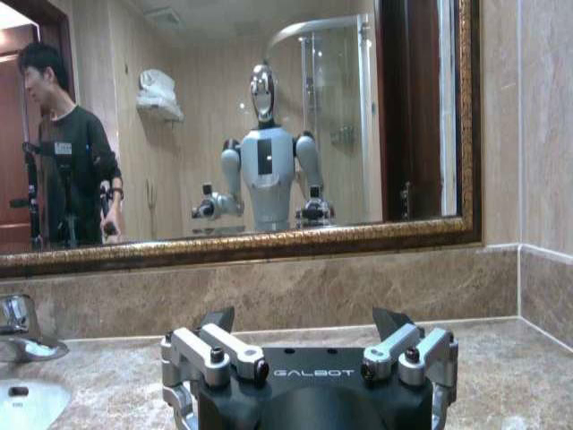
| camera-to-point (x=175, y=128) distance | 271.6cm |
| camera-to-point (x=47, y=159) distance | 145.6cm |
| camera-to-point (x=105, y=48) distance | 211.1cm |
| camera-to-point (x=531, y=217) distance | 58.5cm |
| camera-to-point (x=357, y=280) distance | 64.4cm |
